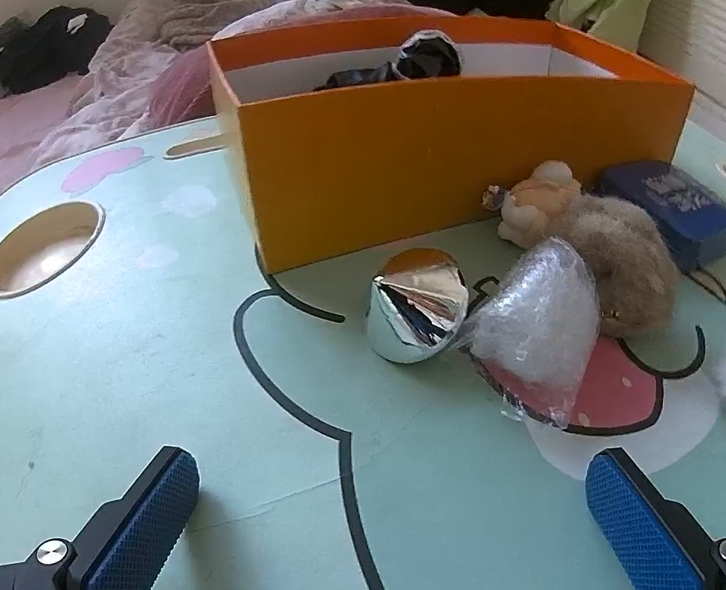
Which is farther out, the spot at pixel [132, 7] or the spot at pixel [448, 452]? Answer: The spot at pixel [132, 7]
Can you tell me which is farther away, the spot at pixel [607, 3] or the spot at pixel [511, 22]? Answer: The spot at pixel [607, 3]
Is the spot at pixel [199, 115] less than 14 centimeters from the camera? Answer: Nope
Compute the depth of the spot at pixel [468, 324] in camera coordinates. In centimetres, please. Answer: 13.2 centimeters
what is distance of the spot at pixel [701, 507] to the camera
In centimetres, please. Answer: 9.8 centimeters
